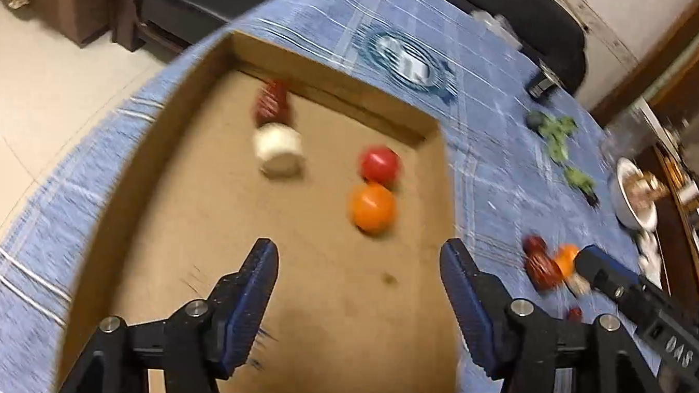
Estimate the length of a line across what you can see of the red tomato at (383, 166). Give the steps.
Actual size ≈ 3.2 cm
Opposite edges: (359, 159), (400, 171)
Apparent size = √((400 - 359)² + (171 - 159)²) = 43 px
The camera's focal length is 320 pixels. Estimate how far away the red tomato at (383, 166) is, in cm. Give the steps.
Depth = focal length · actual size / apparent size = 320 · 3.2 / 43 = 23.8 cm
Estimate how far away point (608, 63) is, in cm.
129.5
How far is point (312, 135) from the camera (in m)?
0.249
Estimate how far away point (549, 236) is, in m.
0.323
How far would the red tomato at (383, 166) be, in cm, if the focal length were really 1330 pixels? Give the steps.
Depth = focal length · actual size / apparent size = 1330 · 3.2 / 43 = 99.0 cm
